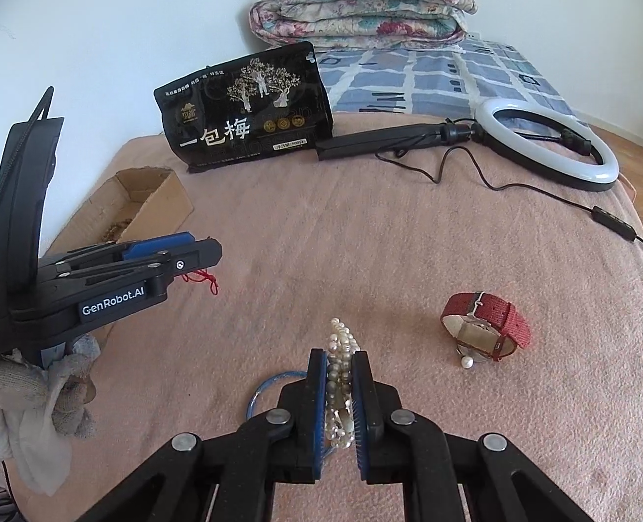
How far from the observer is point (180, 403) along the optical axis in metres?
0.208

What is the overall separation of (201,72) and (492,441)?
0.449 metres

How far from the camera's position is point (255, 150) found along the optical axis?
1.317ft

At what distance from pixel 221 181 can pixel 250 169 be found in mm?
43

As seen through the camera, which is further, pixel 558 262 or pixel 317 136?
pixel 317 136

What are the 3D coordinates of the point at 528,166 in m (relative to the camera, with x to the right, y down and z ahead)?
(0.260, -0.125, 0.307)

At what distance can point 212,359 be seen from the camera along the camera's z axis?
0.229 m

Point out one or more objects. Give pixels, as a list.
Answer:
- white pearl necklace (341, 344)
- red-strapped watch (486, 324)
- blue ring (265, 386)

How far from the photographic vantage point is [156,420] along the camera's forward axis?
20.0 centimetres

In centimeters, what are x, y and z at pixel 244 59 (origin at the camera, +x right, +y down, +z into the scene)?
(-9.8, -25.2, 31.0)

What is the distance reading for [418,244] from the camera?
269mm

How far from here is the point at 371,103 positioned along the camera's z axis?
51.2 centimetres

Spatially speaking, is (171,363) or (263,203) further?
(263,203)

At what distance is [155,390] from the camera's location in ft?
0.715

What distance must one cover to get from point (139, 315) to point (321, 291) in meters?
0.195

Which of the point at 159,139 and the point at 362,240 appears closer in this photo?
the point at 362,240

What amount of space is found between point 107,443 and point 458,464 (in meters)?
0.292

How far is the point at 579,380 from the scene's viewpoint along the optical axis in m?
0.156
